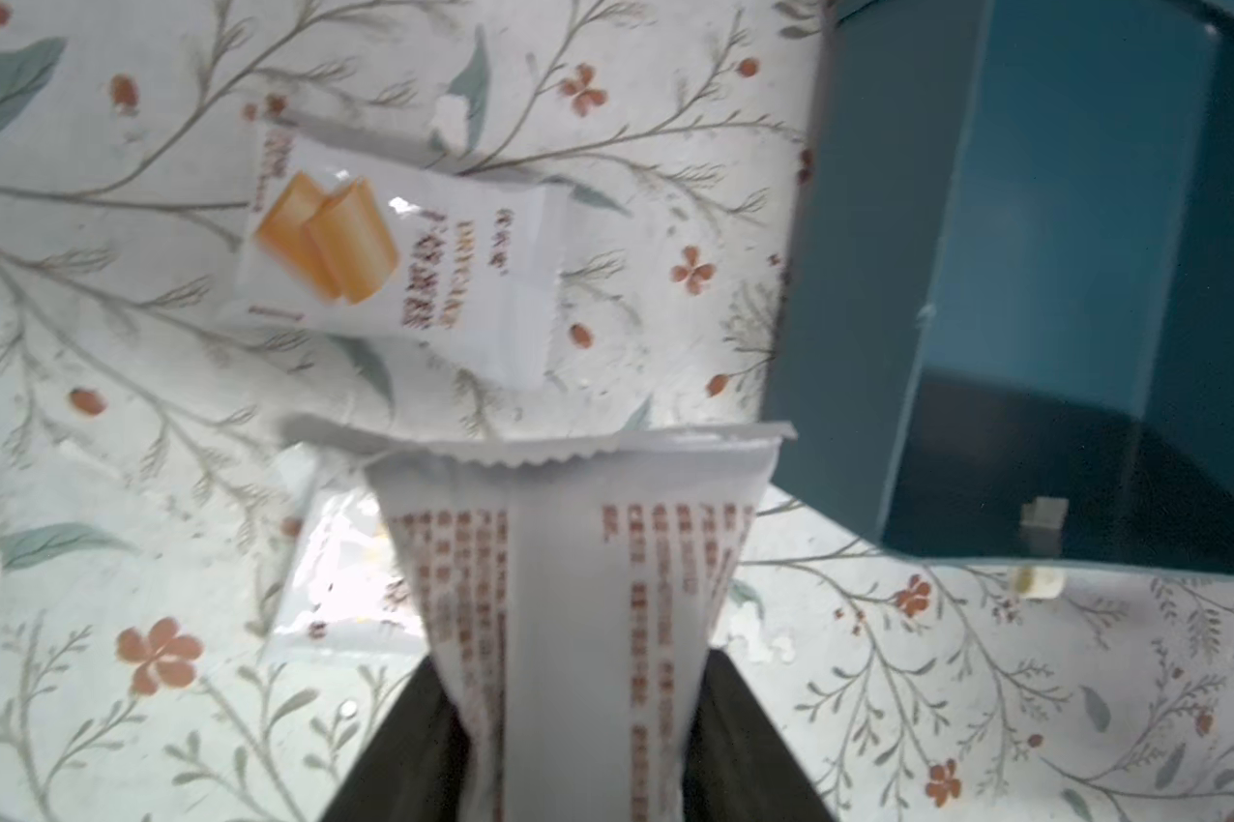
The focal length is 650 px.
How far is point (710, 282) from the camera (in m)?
0.21
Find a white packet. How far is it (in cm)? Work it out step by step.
Location: (380, 247)
Edges: (247, 224), (557, 291)
Size in the image = √((557 − 247)² + (291 − 224)²) = 317 px
Real size ≈ 7.7 cm
Depth = focal length × real size / size in the image = 650 × 7.7 / 317 = 15.8 cm
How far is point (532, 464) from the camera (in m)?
0.07
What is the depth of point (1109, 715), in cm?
27.5
